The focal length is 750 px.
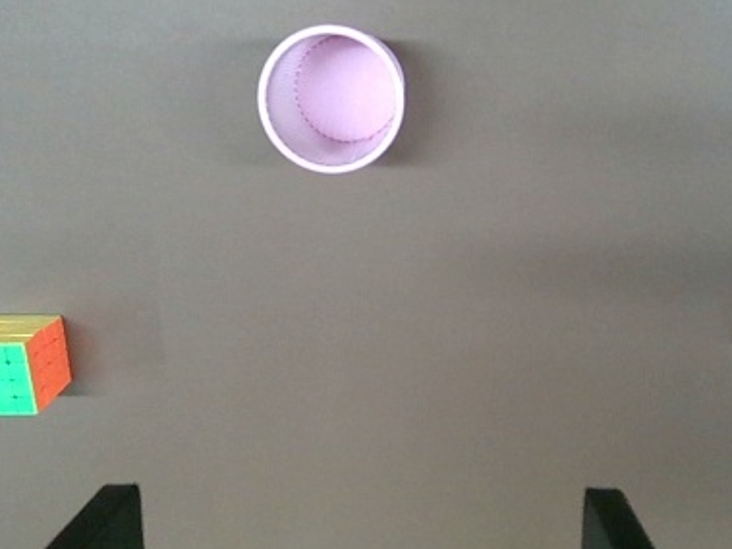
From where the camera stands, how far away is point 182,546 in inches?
27.18

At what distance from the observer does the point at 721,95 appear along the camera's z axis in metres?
0.531

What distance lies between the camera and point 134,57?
1.837 feet

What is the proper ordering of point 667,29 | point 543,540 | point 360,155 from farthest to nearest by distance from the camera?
point 543,540 > point 667,29 > point 360,155

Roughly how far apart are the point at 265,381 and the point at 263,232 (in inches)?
5.04

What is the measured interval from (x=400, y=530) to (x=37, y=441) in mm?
326

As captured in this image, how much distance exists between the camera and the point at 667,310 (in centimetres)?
58.4

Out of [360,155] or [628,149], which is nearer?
[360,155]

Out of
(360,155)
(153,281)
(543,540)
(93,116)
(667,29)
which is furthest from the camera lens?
(543,540)

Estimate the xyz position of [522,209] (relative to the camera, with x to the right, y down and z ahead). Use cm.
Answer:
(12.1, -5.0, 56.9)

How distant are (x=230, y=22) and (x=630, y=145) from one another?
1.015 feet

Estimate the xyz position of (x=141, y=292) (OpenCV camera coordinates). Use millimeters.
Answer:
(-181, 15, 618)

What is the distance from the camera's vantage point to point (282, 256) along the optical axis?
59.7 cm

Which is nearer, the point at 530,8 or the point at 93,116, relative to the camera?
the point at 530,8

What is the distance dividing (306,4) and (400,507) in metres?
0.422

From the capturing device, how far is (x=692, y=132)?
54.0 cm

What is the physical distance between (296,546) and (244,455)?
100 mm

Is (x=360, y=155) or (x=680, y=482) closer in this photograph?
(x=360, y=155)

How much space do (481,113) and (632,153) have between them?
0.118 metres

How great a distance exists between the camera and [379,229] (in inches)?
22.98

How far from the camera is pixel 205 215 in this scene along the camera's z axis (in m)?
0.593

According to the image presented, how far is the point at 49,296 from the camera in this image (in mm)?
626

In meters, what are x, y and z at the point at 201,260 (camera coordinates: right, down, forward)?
(-0.130, -0.012, 0.604)
